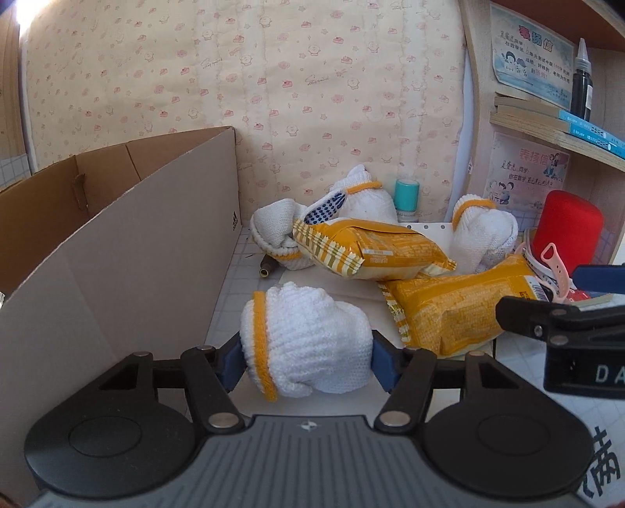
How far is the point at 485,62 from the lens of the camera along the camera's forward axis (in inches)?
7.90

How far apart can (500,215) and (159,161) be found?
1.113ft

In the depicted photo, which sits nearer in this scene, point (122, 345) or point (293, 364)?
point (122, 345)

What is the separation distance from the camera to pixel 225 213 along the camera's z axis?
0.834 ft

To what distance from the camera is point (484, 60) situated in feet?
0.66

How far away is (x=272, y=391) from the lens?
11.6cm

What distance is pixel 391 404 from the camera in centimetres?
6.6

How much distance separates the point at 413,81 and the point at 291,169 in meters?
0.16

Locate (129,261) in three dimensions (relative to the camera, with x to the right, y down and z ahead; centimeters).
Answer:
(-7.1, -0.2, 9.9)

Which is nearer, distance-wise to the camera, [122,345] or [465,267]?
[122,345]

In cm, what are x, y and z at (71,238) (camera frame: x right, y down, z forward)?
(-7.0, -0.8, 6.4)

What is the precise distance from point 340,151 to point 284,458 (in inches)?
11.38

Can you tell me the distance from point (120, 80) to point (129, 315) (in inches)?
11.53

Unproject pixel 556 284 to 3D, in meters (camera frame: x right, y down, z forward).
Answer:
(0.245, 0.019, 0.208)

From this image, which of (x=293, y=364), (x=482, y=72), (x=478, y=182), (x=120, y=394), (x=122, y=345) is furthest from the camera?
(x=478, y=182)

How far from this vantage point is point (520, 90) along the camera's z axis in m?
0.21

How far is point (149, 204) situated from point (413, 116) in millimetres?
265

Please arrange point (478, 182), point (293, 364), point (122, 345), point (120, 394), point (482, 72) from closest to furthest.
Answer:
point (120, 394)
point (122, 345)
point (293, 364)
point (482, 72)
point (478, 182)

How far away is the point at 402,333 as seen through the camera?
0.18 m

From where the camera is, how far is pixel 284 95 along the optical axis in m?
0.25

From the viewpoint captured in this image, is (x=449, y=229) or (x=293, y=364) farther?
(x=449, y=229)

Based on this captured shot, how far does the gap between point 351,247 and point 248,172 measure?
182 mm

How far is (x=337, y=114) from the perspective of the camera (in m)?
0.26
